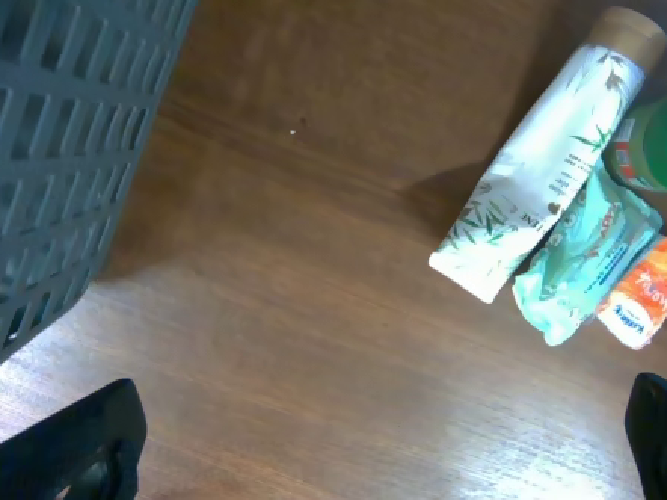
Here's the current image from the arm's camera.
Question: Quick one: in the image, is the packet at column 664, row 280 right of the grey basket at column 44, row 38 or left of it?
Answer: Right

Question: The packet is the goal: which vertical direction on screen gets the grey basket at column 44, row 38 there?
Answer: Down

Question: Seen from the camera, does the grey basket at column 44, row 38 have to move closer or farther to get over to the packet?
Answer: Farther

